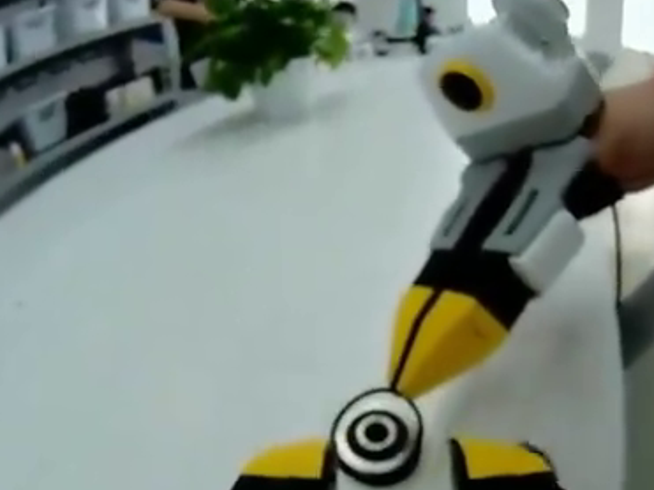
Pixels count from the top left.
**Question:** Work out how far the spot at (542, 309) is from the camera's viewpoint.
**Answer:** Roughly 238 millimetres.

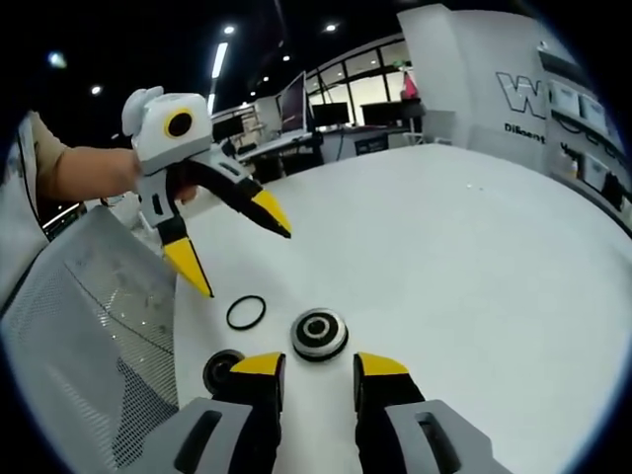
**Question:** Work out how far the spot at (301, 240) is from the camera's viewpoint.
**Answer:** Roughly 291 millimetres.

